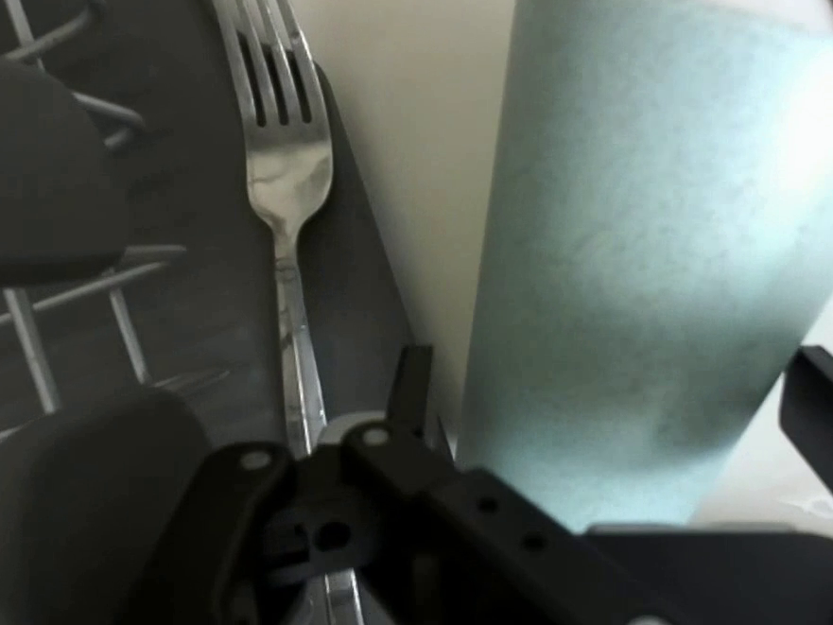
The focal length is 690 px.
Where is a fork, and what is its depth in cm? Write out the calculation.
Location: (281, 96)
Edge pixels: (250, 202), (329, 188)
Apparent size = √((329 - 250)² + (202 - 188)²) = 80 px
Actual size ≈ 2.3 cm
Depth = focal length · actual size / apparent size = 690 · 2.3 / 80 = 19.8 cm
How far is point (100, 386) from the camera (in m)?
0.207
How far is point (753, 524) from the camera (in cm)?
10.3
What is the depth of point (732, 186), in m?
0.107
